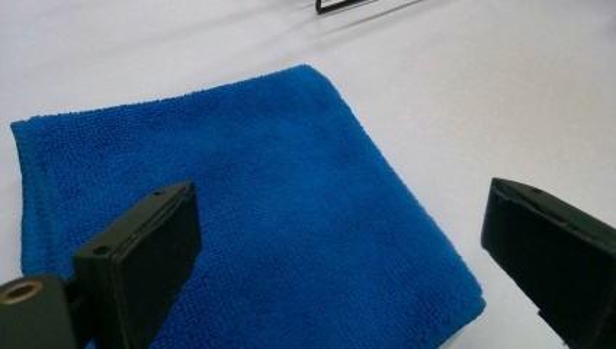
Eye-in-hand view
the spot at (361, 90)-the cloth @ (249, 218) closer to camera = the cloth @ (249, 218)
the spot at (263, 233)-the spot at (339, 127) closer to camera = the spot at (263, 233)
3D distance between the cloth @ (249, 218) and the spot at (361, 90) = 0.121 metres
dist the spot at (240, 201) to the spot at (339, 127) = 0.070 metres
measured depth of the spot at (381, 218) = 0.151 metres
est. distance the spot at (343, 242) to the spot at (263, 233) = 0.036 metres
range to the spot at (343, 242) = 0.144 metres
